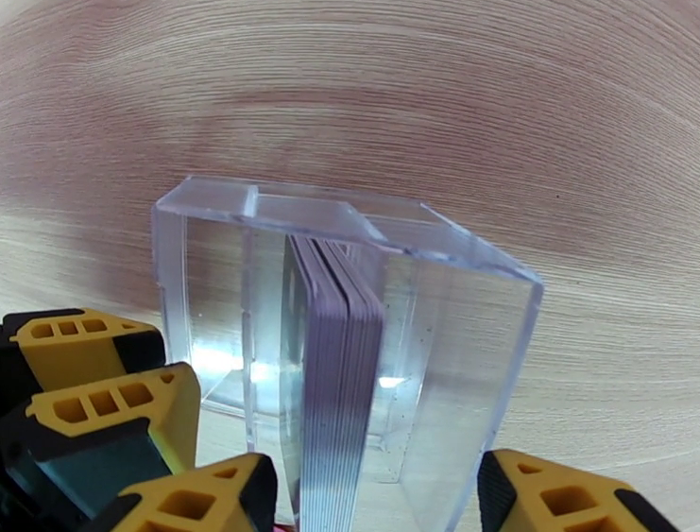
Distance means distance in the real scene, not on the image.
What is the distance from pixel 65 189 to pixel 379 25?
0.162m

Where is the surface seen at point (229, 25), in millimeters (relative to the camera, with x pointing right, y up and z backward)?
(-47, 91, -124)

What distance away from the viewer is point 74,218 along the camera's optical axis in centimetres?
15.8

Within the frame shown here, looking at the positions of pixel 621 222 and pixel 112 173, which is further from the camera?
pixel 112 173

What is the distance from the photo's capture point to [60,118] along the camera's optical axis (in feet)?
0.472

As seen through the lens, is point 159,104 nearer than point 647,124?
No

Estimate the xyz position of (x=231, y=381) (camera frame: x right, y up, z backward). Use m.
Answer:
(-0.053, -0.051, -0.167)

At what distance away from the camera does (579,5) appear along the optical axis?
0.102 m

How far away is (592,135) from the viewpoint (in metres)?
0.117

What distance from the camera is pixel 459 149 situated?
0.416ft

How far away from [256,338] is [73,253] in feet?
0.361

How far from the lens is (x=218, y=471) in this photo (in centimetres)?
7.6

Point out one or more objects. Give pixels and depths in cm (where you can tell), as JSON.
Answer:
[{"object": "clear plastic tray", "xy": [472, 338]}, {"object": "thin grey cards", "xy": [335, 384], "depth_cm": 7.9}]

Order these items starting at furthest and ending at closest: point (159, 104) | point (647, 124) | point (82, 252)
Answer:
1. point (82, 252)
2. point (159, 104)
3. point (647, 124)

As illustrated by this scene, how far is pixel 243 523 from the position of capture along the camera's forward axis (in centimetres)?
6.6

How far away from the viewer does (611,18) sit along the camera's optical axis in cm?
10.0

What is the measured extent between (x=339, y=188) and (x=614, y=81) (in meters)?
0.112

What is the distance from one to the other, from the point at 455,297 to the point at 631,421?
4.71 inches
